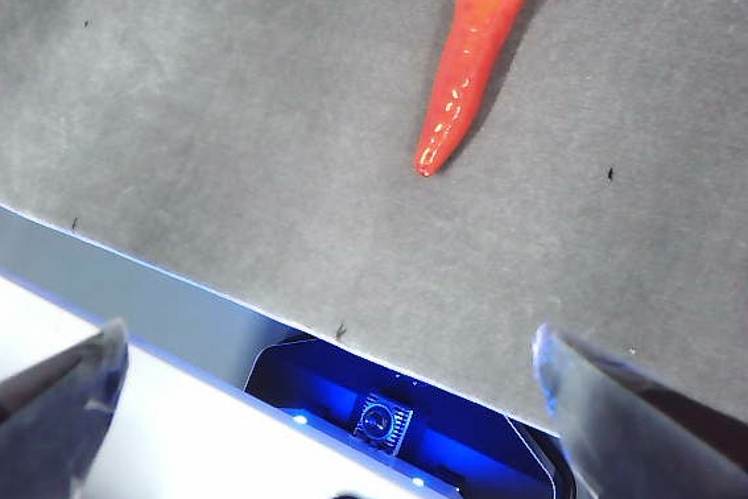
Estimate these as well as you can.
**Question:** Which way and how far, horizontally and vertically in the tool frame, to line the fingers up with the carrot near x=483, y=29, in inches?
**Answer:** It's 3.0 inches to the right and 2.2 inches up.

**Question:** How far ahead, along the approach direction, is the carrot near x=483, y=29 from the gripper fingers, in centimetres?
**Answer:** 20.6 centimetres forward.

